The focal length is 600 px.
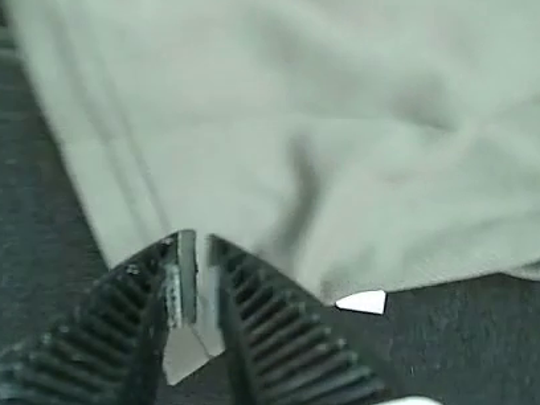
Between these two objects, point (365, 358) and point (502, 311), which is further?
point (502, 311)

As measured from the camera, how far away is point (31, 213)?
17.4 cm

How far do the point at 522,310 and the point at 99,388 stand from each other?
0.486 feet

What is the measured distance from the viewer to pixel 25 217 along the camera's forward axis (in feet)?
0.573

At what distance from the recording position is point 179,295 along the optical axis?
0.120 meters

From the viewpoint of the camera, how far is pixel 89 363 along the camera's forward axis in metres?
0.091

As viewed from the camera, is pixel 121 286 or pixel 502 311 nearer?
pixel 121 286

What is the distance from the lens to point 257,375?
0.304 ft

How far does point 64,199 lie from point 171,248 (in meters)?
0.062

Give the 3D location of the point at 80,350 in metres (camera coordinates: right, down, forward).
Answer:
(-0.029, 0.023, 0.094)

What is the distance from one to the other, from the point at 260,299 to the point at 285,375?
1.9 cm

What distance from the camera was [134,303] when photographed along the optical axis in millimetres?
108

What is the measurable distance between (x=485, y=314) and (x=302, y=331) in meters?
0.113

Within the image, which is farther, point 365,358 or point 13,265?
point 13,265

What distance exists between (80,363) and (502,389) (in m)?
0.160

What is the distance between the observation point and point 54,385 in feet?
0.283

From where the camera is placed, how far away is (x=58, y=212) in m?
0.175

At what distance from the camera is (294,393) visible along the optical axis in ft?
0.291

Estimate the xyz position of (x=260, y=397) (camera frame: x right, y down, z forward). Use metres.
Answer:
(-0.001, 0.028, 0.089)

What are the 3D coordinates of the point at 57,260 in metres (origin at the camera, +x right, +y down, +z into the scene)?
(-0.064, 0.017, 0.181)
